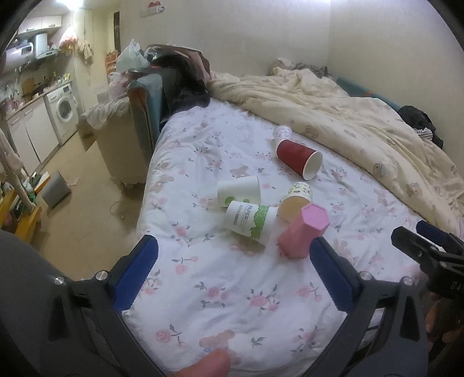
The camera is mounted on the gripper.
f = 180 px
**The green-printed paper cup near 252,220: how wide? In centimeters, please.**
5.6

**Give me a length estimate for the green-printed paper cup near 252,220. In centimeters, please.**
8.1

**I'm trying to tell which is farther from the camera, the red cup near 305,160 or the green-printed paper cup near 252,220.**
red cup

